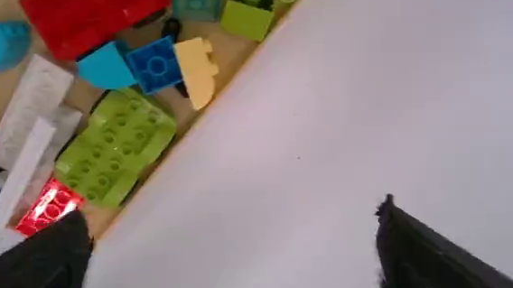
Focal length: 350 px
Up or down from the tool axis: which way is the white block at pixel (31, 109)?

It's down.

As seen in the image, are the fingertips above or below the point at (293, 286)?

The fingertips appear above the point at (293, 286) in the image.

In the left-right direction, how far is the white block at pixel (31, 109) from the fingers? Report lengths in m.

Best guess: 0.151 meters to the left.

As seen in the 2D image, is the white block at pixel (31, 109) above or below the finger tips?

In the 2D image, the white block at pixel (31, 109) is above the finger tips.

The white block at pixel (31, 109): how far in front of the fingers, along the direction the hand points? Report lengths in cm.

I'd say 16.2 centimeters.

